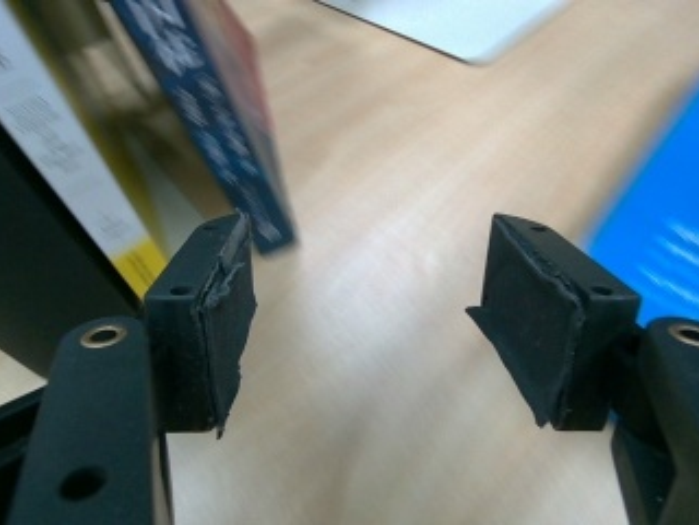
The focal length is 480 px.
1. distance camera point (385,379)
Maybe 15.3 cm.
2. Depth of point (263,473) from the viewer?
Somewhere near 14.0 cm.
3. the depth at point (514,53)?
Looks like 24.7 cm.
